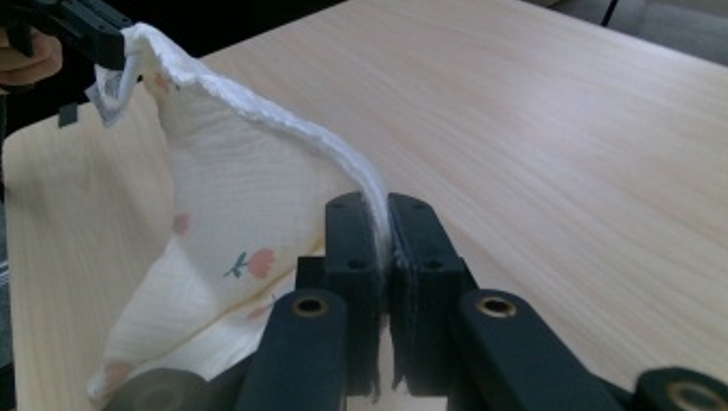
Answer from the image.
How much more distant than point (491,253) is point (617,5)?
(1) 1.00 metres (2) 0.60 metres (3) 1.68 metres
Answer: (3) 1.68 metres
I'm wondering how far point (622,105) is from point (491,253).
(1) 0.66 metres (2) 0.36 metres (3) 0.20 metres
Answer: (3) 0.20 metres
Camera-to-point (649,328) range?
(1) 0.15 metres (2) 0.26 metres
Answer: (2) 0.26 metres
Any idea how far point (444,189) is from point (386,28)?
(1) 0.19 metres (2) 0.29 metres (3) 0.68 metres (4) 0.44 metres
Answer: (2) 0.29 metres
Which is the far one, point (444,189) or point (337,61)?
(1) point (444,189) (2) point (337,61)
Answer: (2) point (337,61)
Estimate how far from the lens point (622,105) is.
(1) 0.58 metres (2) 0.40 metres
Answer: (2) 0.40 metres
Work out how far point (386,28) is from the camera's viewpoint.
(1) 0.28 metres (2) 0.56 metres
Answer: (2) 0.56 metres
